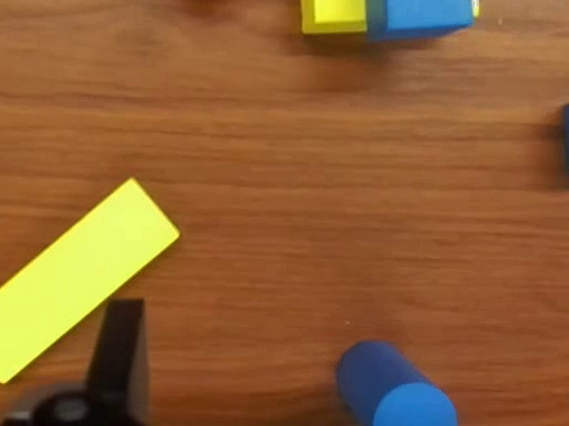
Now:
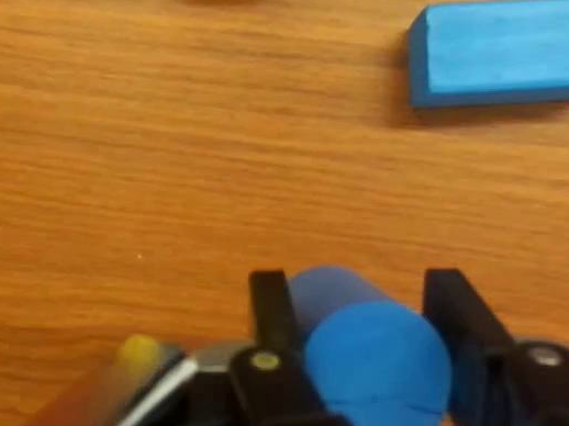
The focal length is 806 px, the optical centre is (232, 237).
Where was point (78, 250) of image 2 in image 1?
[292, 324]
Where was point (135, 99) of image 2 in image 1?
[332, 187]
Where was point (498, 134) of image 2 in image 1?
out of view
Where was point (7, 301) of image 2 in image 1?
[233, 374]
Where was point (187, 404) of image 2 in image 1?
on the gripper
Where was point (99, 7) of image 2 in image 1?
[294, 108]
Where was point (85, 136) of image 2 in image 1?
[290, 224]
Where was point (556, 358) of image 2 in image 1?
on the gripper
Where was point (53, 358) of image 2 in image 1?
[277, 418]
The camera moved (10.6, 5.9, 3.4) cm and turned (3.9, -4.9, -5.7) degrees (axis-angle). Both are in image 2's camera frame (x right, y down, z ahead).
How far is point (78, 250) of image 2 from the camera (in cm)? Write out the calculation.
In image 1: (292, 324)
Lens distortion: small
Corrected for the turn = (292, 324) rotated by (-3.9, 4.9, 5.7) degrees = (351, 390)
Shift in x = 351 - 78 = 273 px
Pixels from centre = 351 - 232 = 119 px
Depth = (focal length * move right - pixels from centre * move ahead) / shift = (806 * 10.6 - 119 * 3.4) / 273 = (8543.6 - 404.6) / 273 = 8139 / 273 = 29.8 cm
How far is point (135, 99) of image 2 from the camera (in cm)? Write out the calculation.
In image 1: (332, 187)
Lens distortion: small
Corrected for the turn = (332, 187) rotated by (-3.9, 4.9, 5.7) degrees = (404, 255)
Shift in x = 404 - 135 = 269 px
Pixels from centre = 404 - 232 = 172 px
Depth = (focal length * move right - pixels from centre * move ahead) / shift = (806 * 10.6 - 172 * 3.4) / 269 = (8543.6 - 584.8) / 269 = 7958.8 / 269 = 29.6 cm
